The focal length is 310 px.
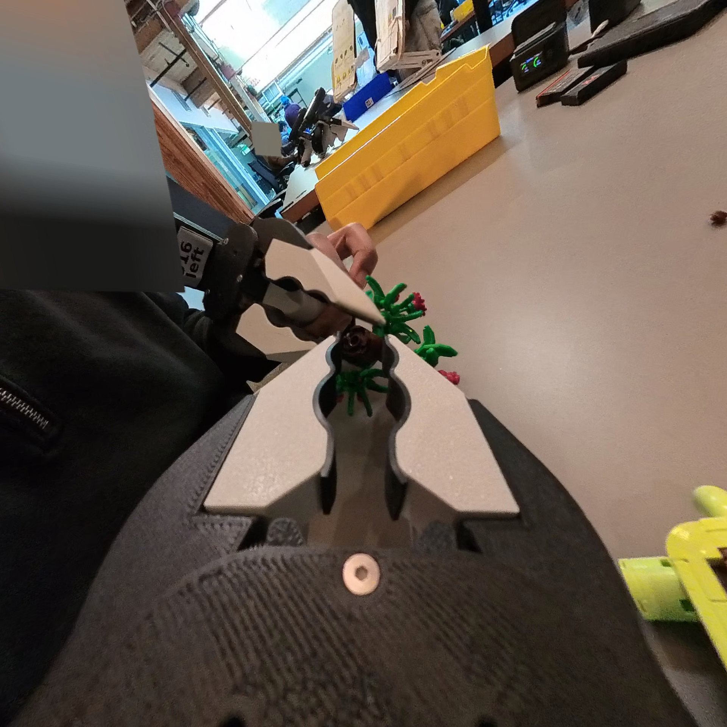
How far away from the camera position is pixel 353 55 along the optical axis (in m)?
1.867

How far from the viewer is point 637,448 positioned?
0.128 metres

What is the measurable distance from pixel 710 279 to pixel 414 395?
0.179 metres

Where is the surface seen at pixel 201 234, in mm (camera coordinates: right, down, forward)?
(-117, -93, 220)

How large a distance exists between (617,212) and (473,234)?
0.119m

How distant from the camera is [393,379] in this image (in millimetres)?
102

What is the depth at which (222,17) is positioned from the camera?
14.843 feet

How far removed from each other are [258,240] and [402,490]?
0.631ft

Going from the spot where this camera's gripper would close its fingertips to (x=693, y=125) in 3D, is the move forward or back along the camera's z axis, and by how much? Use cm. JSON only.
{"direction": "forward", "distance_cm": 8.3}

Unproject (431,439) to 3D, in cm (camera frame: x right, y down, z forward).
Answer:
(1.8, 2.0, 7.9)

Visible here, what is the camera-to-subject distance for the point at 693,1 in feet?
1.073

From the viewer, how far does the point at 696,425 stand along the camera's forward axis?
0.401 ft

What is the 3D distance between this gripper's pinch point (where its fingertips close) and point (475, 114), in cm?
45.9

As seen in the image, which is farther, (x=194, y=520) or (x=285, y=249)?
(x=285, y=249)

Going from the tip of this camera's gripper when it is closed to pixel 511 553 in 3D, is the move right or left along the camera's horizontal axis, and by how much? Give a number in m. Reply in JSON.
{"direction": "right", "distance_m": 0.027}

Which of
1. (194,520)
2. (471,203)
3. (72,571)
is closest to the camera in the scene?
(194,520)

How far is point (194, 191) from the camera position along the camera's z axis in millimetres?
1640

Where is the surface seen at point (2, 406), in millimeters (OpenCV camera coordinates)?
(-193, 23, 163)

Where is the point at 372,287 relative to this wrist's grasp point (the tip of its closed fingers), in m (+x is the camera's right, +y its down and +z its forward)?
(0.005, -0.028, 0.018)

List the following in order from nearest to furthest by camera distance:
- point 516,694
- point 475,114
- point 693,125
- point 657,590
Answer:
point 516,694, point 657,590, point 693,125, point 475,114

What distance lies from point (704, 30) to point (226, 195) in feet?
6.041

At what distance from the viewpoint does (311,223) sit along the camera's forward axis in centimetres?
77.8

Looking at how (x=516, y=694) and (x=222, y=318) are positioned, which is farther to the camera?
(x=222, y=318)

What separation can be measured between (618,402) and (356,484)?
0.146m

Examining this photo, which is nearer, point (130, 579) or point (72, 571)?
point (130, 579)

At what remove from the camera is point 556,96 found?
1.347 feet

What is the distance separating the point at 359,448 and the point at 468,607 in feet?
0.555
